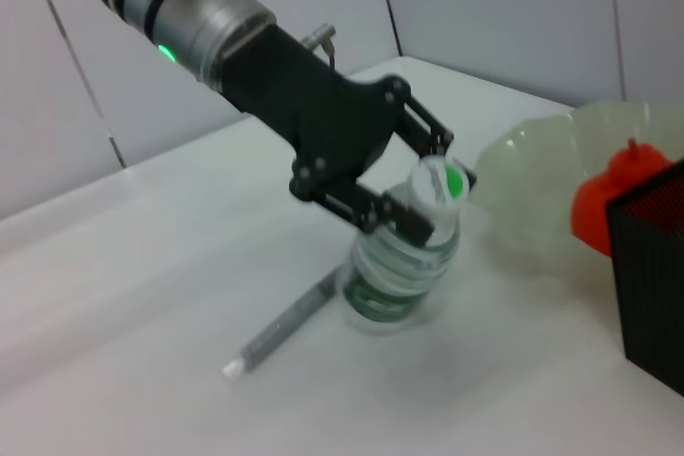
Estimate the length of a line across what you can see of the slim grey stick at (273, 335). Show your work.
Physical size ~ 10.6 cm
Endpoints: (226, 378), (335, 281)
Size in pixels = sqrt((335 - 226)**2 + (378 - 281)**2) = 146 px
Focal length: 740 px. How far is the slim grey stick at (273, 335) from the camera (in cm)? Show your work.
Depth = focal length * physical size / size in pixels = 740 * 10.6 / 146 = 53.7 cm
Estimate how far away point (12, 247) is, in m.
0.779
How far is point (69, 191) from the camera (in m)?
0.893
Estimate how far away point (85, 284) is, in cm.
67.5
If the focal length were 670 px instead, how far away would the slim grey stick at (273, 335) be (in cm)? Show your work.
Depth = focal length * physical size / size in pixels = 670 * 10.6 / 146 = 48.6 cm
